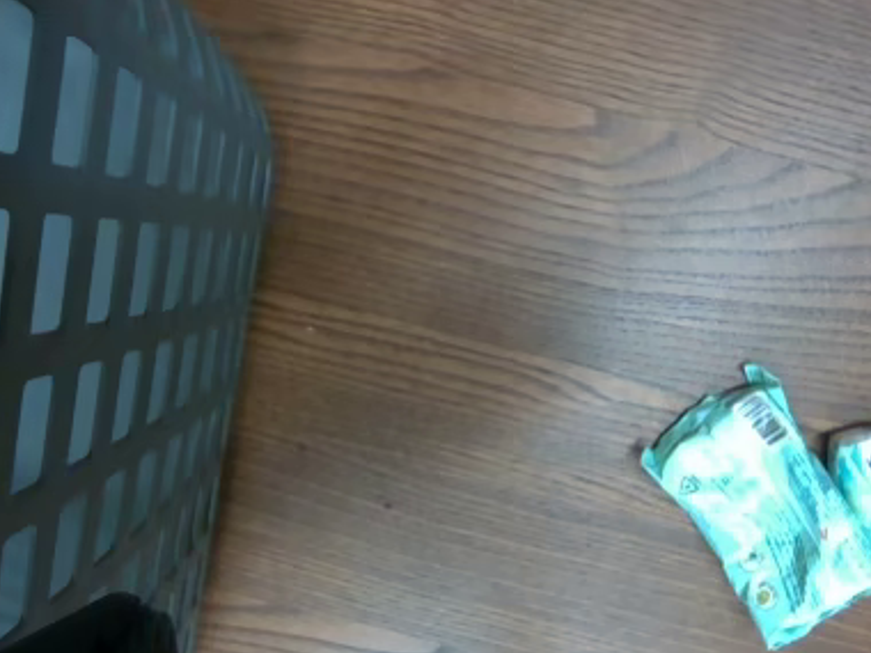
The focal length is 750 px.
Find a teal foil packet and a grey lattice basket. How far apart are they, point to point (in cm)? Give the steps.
Teal foil packet: at (730, 459), depth: about 35.7 cm
Grey lattice basket: at (104, 166), depth: about 17.2 cm
Difference in the image plane: about 21.6 cm
Depth difference = 35.7 - 17.2 = 18.5 cm
Distance = sqrt(difference in the image plane^2 + depth difference^2) = sqrt(21.6^2 + 18.5^2) = 28.4 cm
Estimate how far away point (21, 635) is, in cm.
17.5
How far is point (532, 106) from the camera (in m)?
0.358
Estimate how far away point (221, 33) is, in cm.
35.3
